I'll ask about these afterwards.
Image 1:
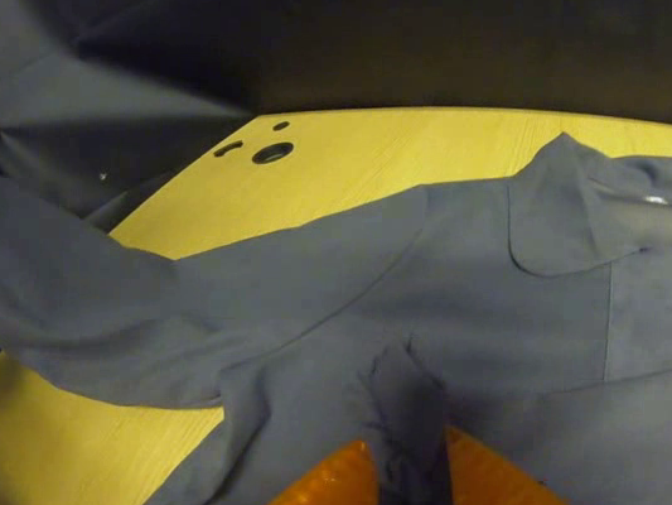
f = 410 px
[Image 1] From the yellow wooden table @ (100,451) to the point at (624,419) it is 0.328 metres.
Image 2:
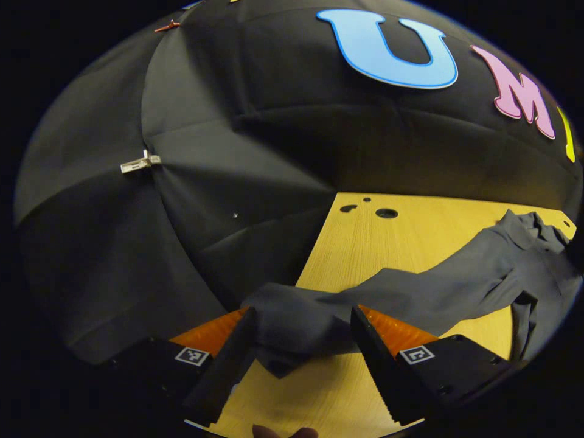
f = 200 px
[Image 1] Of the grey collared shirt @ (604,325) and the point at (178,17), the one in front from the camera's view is the grey collared shirt @ (604,325).
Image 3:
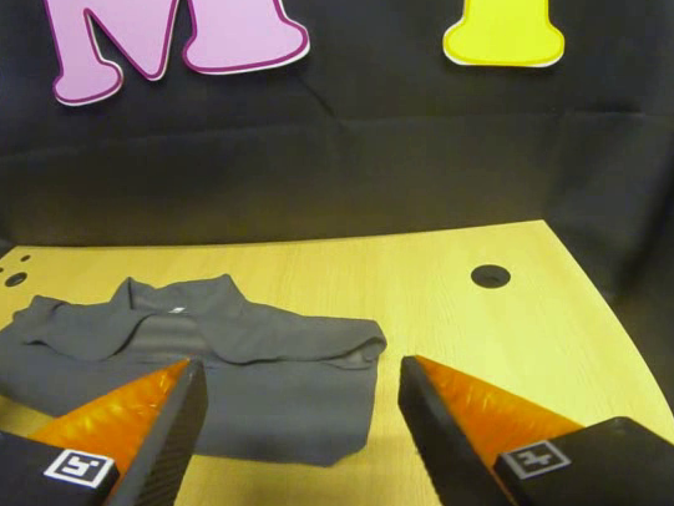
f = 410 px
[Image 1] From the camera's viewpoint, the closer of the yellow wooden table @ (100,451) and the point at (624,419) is the point at (624,419).
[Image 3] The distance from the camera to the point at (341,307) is 0.504 metres.
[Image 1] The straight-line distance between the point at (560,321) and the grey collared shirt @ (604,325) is 0.027 metres.
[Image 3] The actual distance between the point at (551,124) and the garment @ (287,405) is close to 0.507 metres.
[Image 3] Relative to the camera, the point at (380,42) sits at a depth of 0.393 metres.
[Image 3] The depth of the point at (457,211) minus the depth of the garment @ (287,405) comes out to 0.231 metres.
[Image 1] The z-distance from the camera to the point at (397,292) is 0.254 metres.
